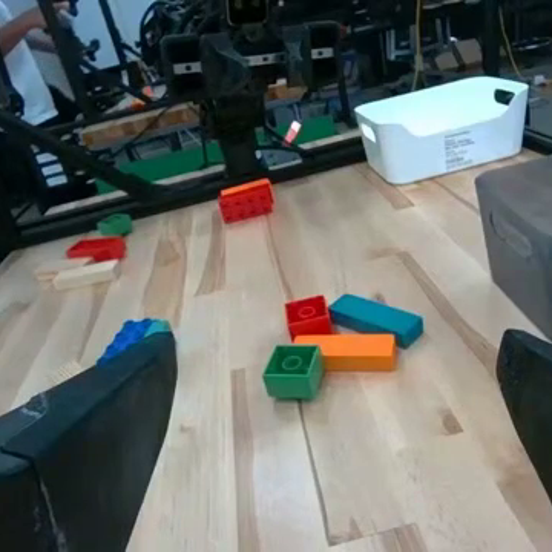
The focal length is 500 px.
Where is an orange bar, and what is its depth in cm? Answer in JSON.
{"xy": [353, 351], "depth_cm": 33.8}
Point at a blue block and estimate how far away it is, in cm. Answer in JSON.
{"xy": [359, 313], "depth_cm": 37.8}
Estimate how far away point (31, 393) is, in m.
0.398
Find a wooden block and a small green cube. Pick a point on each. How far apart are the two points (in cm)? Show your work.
Wooden block: at (100, 273), depth ≈ 55.9 cm
Small green cube: at (295, 368), depth ≈ 32.4 cm
Difference in the image plane ≈ 23.1 cm
Depth difference = 55.9 - 32.4 = 23.5 cm
Distance = √(difference in the image plane² + depth difference²) = √(23.1² + 23.5²) = 33.0 cm
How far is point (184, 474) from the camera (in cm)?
29.3
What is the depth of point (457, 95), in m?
0.711
